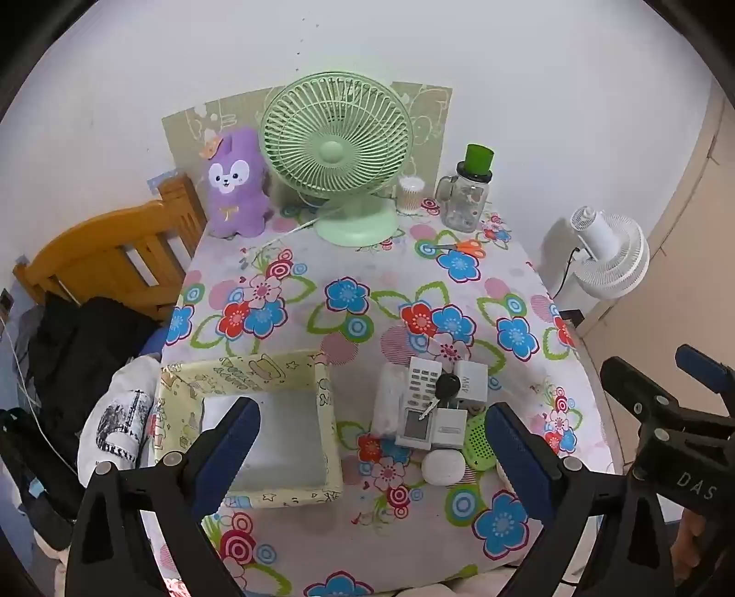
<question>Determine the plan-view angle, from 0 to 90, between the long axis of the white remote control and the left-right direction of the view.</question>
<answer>~78 degrees.</answer>
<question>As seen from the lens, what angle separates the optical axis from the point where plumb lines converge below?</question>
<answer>~38 degrees.</answer>
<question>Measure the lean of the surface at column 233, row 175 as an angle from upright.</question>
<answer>~33 degrees.</answer>
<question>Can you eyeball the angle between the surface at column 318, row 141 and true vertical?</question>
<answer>~2 degrees.</answer>
